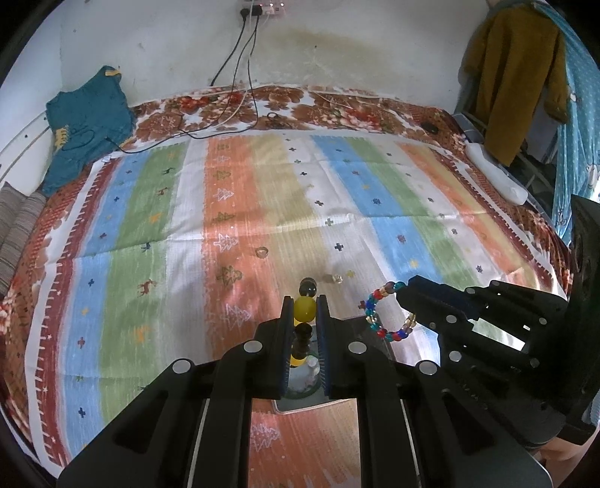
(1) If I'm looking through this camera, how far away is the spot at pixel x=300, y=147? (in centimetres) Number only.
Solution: 60.6
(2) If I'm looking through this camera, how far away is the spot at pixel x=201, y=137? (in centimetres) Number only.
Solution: 58.5
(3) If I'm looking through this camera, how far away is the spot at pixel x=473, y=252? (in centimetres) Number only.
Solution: 45.1
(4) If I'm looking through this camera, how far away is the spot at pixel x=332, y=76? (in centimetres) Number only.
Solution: 82.2
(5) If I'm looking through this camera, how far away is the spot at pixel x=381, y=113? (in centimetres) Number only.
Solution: 84.8
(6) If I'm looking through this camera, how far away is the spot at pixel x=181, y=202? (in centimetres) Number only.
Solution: 41.6
